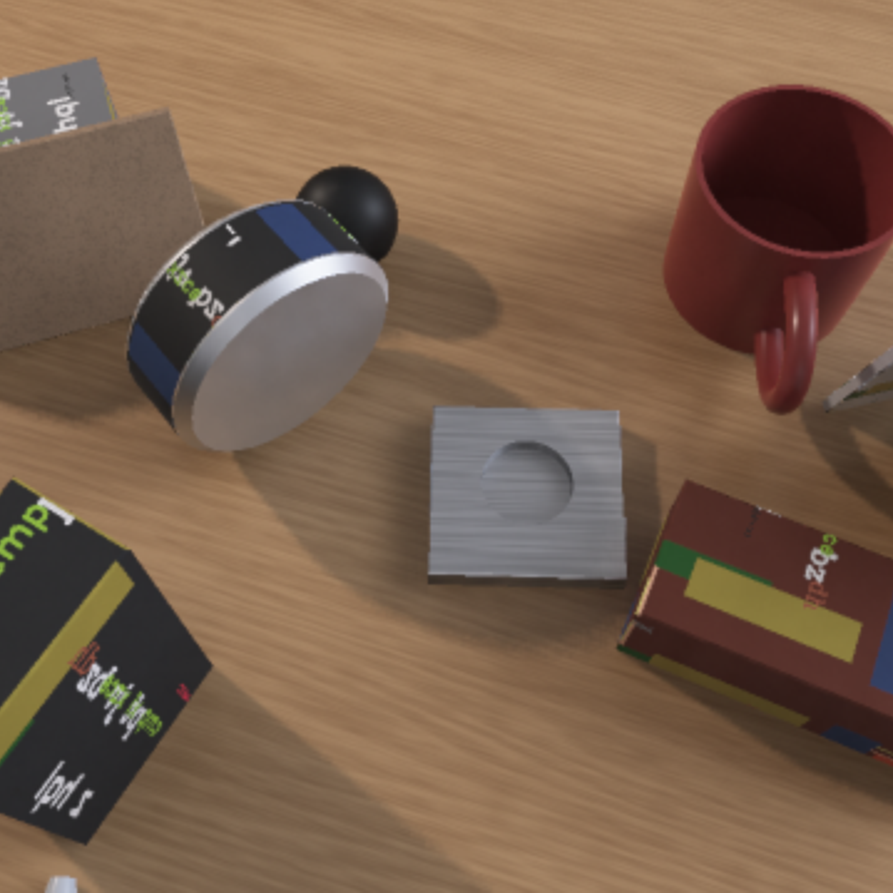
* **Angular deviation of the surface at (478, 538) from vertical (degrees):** 90 deg
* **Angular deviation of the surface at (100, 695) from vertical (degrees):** 0 deg
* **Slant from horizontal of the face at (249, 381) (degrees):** 90 deg
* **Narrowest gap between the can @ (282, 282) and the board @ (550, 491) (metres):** 0.029 metres
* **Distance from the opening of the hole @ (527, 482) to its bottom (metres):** 0.006 metres
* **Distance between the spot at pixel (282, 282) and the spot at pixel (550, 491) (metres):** 0.120 metres
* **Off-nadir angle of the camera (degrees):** 26 deg
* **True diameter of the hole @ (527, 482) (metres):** 0.031 metres
